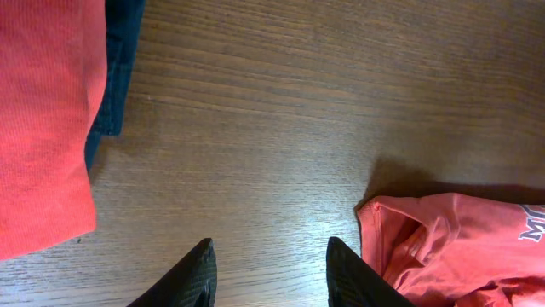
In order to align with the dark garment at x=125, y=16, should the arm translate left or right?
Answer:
My answer: left.
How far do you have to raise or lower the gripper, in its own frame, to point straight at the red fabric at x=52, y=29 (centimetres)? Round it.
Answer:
Go 7 cm up.
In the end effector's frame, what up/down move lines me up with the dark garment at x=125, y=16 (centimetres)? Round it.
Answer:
Shift 7 cm up.
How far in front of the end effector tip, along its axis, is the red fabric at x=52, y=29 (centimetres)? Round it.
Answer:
2 cm from the fingertips.
